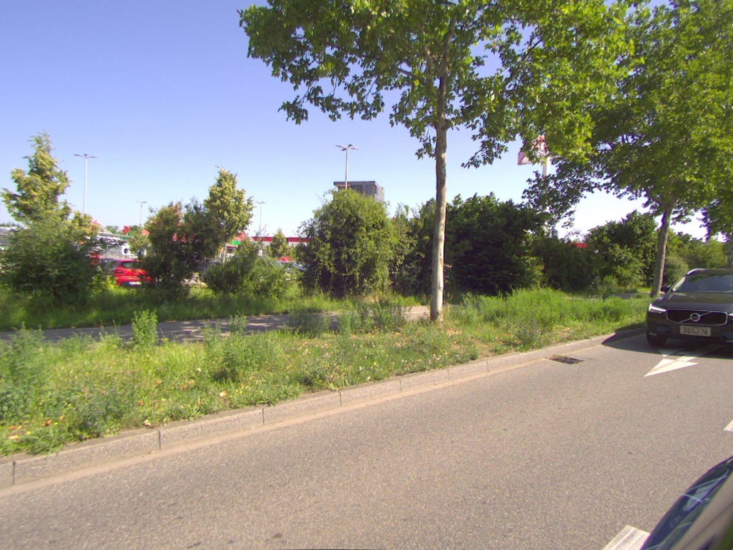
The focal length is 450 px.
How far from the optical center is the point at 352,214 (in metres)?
16.6

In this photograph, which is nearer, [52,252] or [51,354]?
[51,354]

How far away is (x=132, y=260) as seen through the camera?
508 inches

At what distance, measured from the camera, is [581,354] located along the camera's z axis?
871cm

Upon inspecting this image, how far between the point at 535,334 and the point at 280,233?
55.1 metres

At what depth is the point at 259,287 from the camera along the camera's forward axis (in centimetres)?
1512

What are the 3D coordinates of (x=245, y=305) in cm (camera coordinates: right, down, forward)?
(-371, 88, 1368)

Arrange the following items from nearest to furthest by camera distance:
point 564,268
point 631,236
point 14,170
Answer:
1. point 14,170
2. point 564,268
3. point 631,236

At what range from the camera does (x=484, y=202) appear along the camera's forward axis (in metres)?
24.2

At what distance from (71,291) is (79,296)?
0.37m

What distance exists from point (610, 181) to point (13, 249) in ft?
72.4

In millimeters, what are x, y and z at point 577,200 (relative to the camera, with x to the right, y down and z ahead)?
(10131, -3477, 22770)

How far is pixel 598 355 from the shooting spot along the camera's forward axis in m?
8.57

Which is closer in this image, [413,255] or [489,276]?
[413,255]

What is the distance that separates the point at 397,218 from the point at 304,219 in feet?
15.0

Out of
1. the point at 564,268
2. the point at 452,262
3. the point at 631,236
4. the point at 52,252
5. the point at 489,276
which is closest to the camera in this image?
the point at 52,252

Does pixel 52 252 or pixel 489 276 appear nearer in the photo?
pixel 52 252

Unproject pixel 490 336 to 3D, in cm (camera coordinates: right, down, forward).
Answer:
(230, 110, 875)

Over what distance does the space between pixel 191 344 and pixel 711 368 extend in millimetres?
8468

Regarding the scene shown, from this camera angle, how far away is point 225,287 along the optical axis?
14.7 m

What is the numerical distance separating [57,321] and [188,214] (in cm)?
444

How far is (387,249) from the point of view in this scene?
53.7 ft

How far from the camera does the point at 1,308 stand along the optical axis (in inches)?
396
